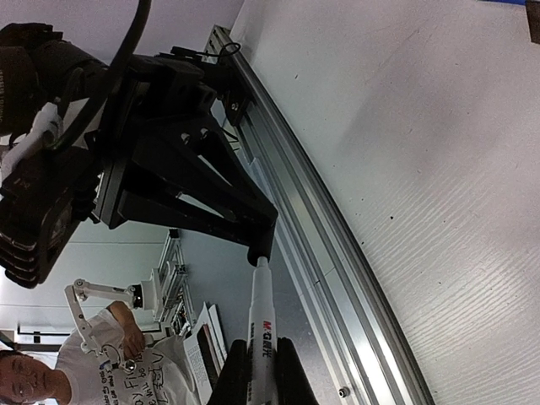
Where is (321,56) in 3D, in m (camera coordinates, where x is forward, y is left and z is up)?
(0.322, -0.071, 0.183)

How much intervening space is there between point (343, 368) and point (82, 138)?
292 millimetres

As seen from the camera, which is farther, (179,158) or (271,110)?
(271,110)

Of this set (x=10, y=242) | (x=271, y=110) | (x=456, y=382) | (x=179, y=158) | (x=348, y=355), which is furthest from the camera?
(x=271, y=110)

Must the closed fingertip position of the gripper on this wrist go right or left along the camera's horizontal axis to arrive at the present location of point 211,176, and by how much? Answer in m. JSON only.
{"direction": "left", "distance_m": 0.027}

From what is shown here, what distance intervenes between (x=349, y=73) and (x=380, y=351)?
0.278 meters

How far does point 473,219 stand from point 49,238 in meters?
0.241

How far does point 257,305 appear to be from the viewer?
106 mm

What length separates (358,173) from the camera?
0.274 m

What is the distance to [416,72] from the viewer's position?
8.31 inches

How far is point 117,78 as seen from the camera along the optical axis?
0.314 feet

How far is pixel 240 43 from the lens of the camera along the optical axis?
0.527 meters

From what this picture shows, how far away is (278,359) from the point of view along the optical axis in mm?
83

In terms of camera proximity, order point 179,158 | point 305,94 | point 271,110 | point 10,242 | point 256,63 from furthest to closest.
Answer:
1. point 256,63
2. point 271,110
3. point 305,94
4. point 179,158
5. point 10,242

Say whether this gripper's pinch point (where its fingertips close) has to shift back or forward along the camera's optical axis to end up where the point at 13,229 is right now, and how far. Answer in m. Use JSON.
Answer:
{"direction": "back", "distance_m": 0.031}

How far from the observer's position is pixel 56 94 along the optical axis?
14.4cm

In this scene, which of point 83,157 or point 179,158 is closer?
point 83,157

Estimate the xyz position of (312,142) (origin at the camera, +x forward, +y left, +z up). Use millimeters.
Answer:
(336, -58, 74)

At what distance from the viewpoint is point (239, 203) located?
0.144m

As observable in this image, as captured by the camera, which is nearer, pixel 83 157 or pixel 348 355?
pixel 83 157

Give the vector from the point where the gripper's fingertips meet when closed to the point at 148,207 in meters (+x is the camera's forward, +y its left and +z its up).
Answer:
(0.048, 0.061, 0.050)

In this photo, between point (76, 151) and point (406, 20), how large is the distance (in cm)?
28.3

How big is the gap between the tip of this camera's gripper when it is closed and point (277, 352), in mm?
9

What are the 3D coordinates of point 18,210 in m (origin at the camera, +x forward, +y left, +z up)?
(0.064, 0.071, -0.002)

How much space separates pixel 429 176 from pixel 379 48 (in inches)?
5.48

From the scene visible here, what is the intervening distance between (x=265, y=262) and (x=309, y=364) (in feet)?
0.197

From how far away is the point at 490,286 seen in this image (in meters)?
0.155
